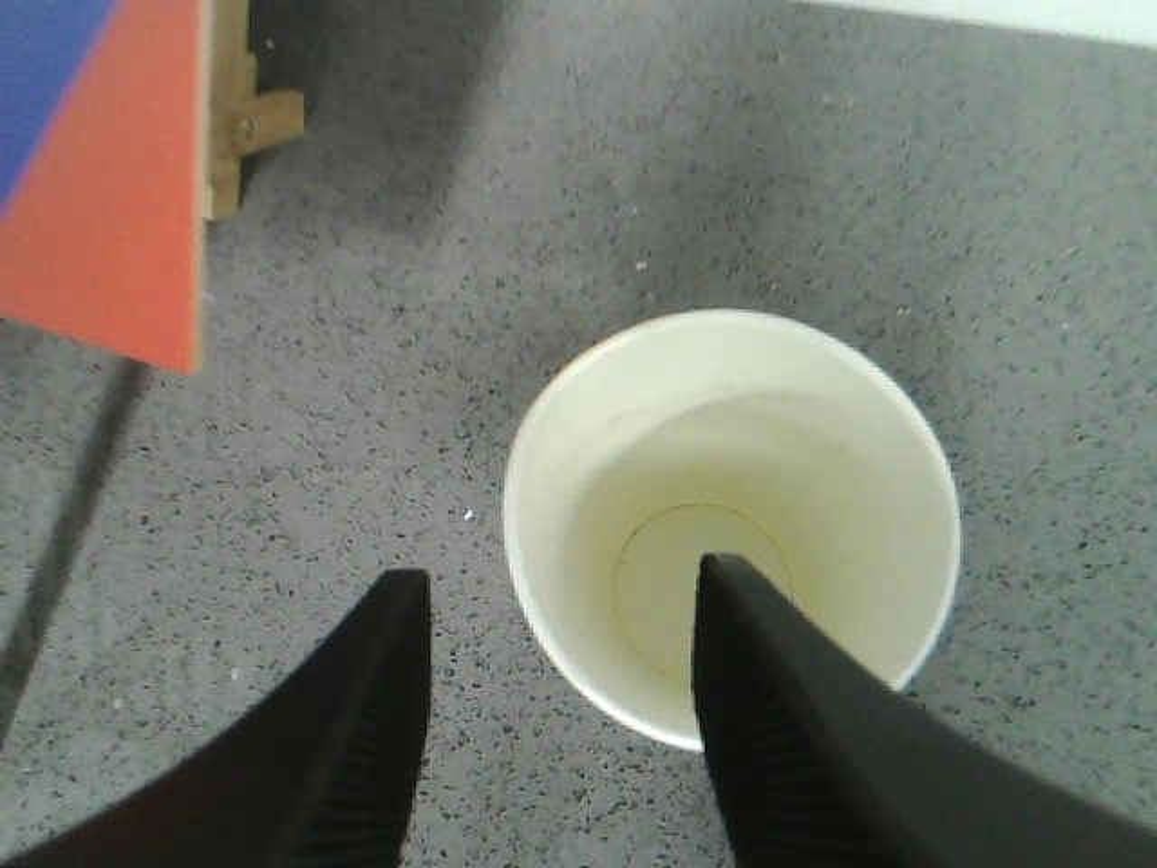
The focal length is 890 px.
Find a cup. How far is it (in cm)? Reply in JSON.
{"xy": [736, 433], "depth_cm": 22.9}
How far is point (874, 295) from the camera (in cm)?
33.3
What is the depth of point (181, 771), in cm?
7.3
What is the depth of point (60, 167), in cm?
18.5
